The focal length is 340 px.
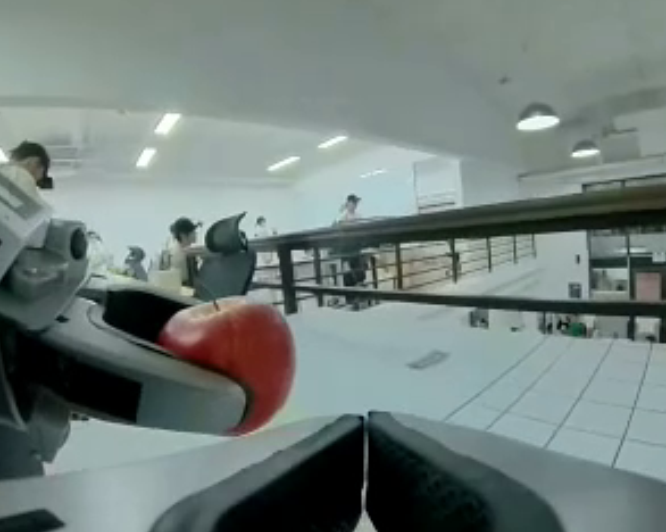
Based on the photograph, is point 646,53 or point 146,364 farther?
point 646,53

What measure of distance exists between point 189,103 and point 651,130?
6.537 m

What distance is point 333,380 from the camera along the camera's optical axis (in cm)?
52.6

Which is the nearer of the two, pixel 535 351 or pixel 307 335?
pixel 535 351

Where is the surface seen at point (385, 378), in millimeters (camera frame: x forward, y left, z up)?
(508, -77, -172)

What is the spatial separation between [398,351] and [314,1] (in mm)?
3637

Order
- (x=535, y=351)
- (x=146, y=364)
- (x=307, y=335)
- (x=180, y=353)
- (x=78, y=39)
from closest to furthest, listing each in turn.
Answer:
1. (x=146, y=364)
2. (x=180, y=353)
3. (x=535, y=351)
4. (x=307, y=335)
5. (x=78, y=39)

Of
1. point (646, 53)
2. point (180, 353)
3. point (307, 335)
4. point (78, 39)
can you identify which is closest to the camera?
point (180, 353)

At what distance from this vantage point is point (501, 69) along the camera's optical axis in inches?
156.06

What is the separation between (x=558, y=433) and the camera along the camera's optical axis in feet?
0.957

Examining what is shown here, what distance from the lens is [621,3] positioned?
7.632 ft

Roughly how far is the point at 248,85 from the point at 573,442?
10.991 ft

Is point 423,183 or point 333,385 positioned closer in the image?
point 333,385

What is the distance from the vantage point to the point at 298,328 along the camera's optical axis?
2.925 ft

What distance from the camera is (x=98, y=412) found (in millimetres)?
132

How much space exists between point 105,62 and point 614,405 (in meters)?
3.334

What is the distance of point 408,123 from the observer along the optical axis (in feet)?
13.044

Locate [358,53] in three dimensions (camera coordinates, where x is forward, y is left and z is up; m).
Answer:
(3.339, -0.233, 2.308)

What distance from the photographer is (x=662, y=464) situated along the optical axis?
19.7 centimetres

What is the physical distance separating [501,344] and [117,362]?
23.11 inches

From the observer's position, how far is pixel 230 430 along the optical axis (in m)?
0.159

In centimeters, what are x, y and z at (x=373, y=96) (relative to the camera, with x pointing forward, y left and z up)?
(360.3, -43.7, 191.9)

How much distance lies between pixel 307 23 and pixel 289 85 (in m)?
0.674
